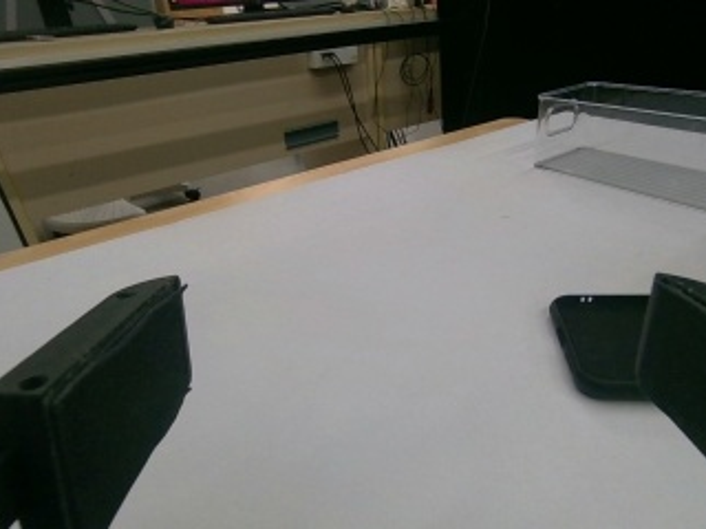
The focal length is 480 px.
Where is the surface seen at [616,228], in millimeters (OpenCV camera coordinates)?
(206, -29, 369)

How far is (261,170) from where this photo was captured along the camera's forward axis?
1611 millimetres

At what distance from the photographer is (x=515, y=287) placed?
304mm

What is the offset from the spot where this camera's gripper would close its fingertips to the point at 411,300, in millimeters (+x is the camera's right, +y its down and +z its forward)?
(25, 16, 188)

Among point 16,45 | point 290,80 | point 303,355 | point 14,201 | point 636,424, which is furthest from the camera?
point 290,80

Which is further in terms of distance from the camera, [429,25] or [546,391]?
[429,25]

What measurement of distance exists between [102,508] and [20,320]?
11.90 inches

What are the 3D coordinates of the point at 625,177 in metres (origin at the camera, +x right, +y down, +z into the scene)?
(0.249, -0.080, 0.431)

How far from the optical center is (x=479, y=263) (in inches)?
13.23

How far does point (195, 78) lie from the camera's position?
137.4 cm

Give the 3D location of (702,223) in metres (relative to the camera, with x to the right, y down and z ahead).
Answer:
(0.273, -0.032, 0.367)

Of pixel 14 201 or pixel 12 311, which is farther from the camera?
pixel 14 201

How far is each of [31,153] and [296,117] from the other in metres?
0.77

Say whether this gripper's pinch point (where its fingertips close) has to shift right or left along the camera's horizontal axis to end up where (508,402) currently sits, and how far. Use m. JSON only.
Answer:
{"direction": "right", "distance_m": 0.060}

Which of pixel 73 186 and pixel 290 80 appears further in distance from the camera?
pixel 290 80

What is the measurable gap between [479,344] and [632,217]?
218 mm

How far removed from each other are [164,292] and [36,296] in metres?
0.31

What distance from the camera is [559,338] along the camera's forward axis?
0.837 feet

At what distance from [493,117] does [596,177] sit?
115.4 cm

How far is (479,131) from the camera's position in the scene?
716 mm

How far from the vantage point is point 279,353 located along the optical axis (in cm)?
26.3

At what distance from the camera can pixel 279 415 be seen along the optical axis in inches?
8.76

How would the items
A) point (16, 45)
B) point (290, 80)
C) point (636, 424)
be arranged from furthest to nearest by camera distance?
point (290, 80) > point (16, 45) > point (636, 424)

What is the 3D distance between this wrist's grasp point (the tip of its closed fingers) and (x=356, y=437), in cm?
11.8

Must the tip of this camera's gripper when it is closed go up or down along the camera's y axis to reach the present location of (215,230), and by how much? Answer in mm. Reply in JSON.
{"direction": "up", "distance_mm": 36}

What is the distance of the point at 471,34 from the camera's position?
1426 mm
